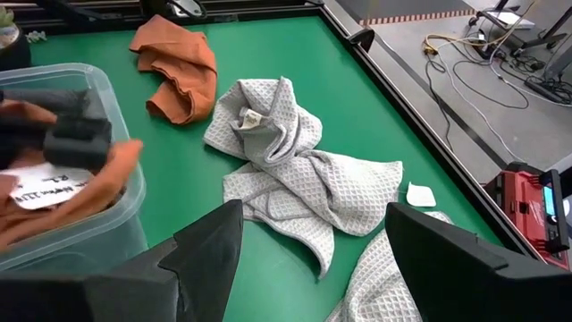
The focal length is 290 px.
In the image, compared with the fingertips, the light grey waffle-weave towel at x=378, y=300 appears lower.
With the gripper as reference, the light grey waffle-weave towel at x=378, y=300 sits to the right.
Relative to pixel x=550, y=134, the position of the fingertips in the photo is lower.
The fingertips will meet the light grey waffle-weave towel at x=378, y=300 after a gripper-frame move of 8.2 cm to the right, 18.7 cm down and 13.8 cm forward.
